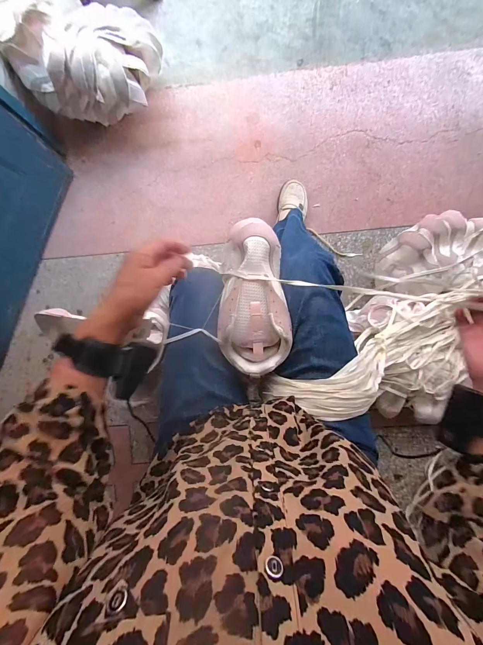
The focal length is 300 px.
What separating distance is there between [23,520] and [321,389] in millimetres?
368

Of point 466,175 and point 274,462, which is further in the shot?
point 466,175

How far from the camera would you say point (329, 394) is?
17.72 inches

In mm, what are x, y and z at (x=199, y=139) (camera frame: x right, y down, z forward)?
(-136, -584, 963)

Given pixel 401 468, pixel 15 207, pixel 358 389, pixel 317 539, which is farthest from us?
pixel 401 468

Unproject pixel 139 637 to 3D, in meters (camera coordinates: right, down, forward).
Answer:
(-0.056, 0.171, 0.164)

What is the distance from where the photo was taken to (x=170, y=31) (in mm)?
1077

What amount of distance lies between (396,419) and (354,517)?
750mm

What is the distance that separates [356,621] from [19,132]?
44.21 inches

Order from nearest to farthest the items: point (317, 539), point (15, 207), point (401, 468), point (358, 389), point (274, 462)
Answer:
point (317, 539) < point (274, 462) < point (358, 389) < point (15, 207) < point (401, 468)

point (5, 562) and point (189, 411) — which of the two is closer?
point (5, 562)

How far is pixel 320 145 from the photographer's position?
0.951 m

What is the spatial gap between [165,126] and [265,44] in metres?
0.452

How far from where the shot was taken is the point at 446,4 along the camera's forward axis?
1092 millimetres

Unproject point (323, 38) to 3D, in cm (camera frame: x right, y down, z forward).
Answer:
(28.3, -97.8, 104.1)

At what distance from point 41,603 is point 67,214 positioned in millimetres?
991

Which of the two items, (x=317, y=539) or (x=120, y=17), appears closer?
(x=317, y=539)

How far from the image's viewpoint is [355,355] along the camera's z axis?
487 mm

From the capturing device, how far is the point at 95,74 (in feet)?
2.630

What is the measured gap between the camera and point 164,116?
0.992 meters

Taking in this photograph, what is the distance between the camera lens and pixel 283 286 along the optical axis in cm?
49.7

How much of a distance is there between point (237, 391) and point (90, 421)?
0.238 meters

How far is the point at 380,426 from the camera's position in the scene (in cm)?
90.8
